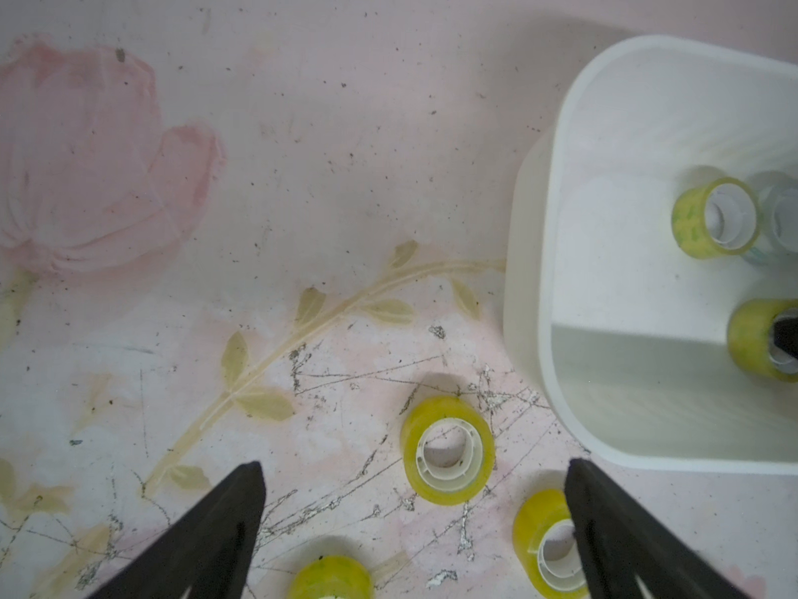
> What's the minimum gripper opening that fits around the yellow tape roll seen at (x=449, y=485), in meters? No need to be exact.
0.05 meters.
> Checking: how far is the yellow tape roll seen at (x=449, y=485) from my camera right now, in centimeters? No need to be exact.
17 centimeters.
